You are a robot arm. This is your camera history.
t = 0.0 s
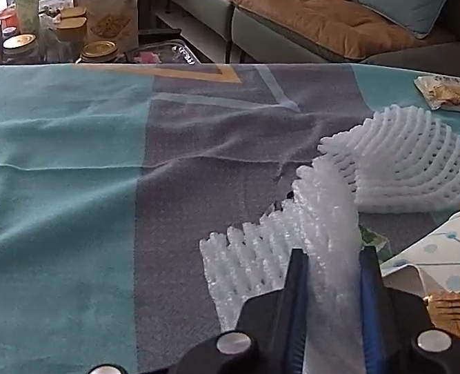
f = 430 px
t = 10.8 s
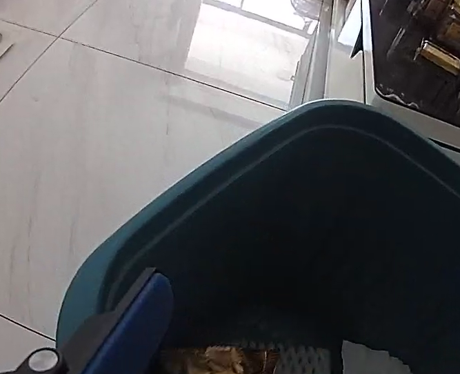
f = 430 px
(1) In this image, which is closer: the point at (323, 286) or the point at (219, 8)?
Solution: The point at (323, 286)
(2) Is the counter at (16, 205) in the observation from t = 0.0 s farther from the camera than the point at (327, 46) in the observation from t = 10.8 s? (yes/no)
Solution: No
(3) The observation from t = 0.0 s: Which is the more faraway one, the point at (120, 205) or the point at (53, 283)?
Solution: The point at (120, 205)
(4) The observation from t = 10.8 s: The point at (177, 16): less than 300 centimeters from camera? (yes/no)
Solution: Yes
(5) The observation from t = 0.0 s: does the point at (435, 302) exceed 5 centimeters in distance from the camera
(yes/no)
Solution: Yes
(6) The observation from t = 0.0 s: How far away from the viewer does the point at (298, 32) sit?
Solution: 133.8 centimeters
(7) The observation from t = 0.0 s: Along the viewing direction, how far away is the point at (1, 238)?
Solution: 19.4 centimeters
